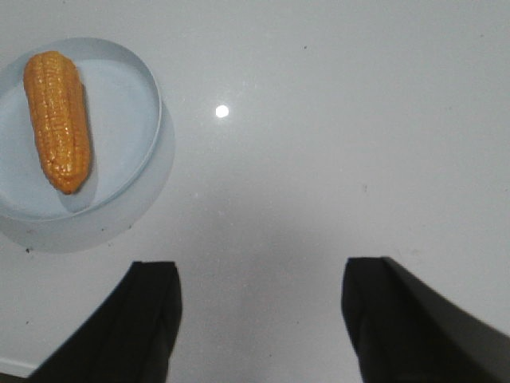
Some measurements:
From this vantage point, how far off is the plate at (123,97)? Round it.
38 cm
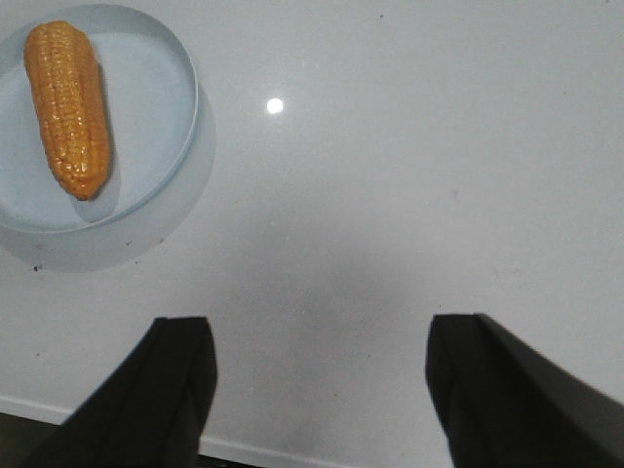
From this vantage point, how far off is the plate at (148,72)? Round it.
37 cm
